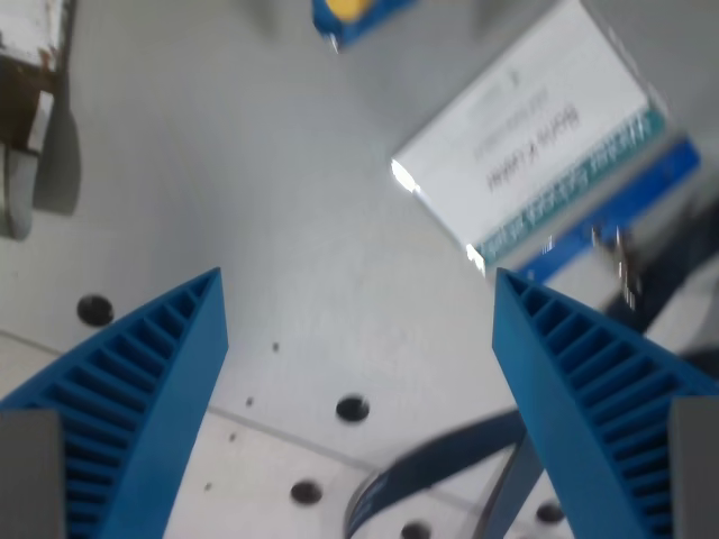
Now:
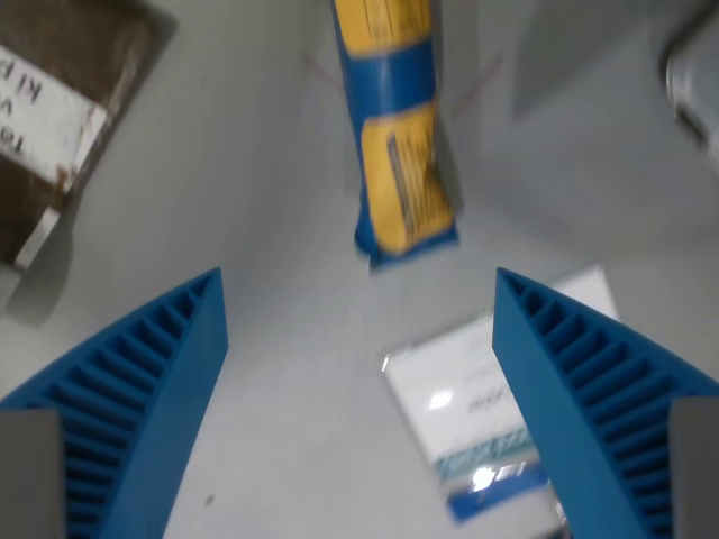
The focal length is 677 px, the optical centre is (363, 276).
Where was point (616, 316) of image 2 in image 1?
[606, 40]
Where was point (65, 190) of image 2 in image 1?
[52, 69]
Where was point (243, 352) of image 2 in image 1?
[258, 188]
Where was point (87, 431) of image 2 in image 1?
on the gripper
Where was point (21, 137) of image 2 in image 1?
[1, 33]
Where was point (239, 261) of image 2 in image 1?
[225, 95]
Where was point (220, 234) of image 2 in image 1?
[199, 73]
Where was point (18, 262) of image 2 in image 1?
[31, 148]
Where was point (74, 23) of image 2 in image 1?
out of view
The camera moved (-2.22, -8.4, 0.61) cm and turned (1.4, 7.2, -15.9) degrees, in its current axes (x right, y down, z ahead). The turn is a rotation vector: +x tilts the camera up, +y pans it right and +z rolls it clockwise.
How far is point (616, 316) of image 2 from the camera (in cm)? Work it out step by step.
Same point in image 1: (606, 40)
Lens distortion: small
With the camera's turn undone = (606, 40) rotated by (-1.4, -7.2, 15.9) degrees = (563, 128)
Parallax in y = 128 - 316 = -188 px
Pixels from centre = 128 - 276 = -148 px
Depth = (focal length * move down - pixels from centre * move ahead) / parallax = (677 * (-8.4) - (-148) * 0.61) / (-188) = (-5686.8 - (-90.28)) / (-188) = -5596.52 / (-188) = 29.8 cm
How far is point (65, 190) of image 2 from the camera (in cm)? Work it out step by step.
Same point in image 1: (52, 69)
Lens distortion: small
With the camera's turn undone = (52, 69) rotated by (-1.4, -7.2, 15.9) degrees = (19, -19)
Parallax in y = -19 - 190 = -209 px
Pixels from centre = -19 - 276 = -295 px
Depth = (focal length * move down - pixels from centre * move ahead) / parallax = (677 * (-8.4) - (-295) * 0.61) / (-209) = (-5686.8 - (-179.95)) / (-209) = -5506.85 / (-209) = 26.3 cm
